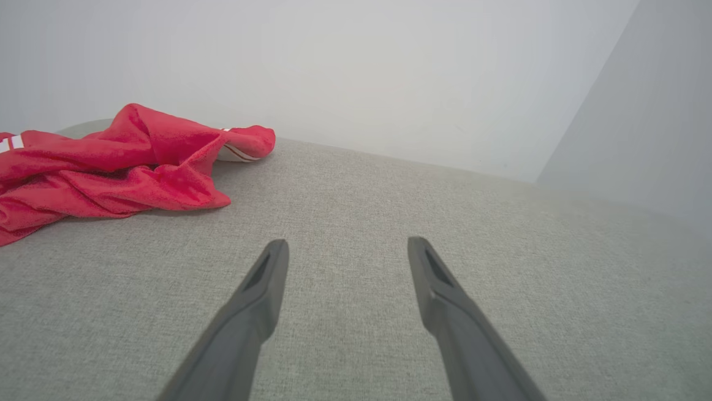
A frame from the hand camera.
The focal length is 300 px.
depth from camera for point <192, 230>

approx. 10.1 inches

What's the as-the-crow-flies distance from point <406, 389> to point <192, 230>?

approx. 8.3 inches

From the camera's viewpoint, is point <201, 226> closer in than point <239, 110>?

yes

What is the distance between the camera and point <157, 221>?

approx. 10.2 inches

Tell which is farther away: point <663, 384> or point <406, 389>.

point <663, 384>

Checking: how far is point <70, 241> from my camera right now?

approx. 8.8 inches

